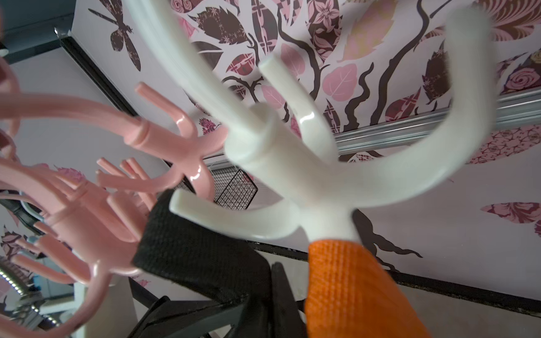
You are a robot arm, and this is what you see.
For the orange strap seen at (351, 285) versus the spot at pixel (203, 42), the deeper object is the spot at pixel (203, 42).
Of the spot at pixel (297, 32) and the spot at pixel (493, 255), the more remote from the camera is the spot at pixel (493, 255).
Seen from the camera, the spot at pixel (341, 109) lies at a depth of 38.7cm.
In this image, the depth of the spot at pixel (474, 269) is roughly 48.2cm.
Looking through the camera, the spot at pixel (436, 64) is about 28.4cm away.
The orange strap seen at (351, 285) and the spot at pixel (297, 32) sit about 35.3cm from each other.
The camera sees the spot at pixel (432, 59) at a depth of 28.2cm.
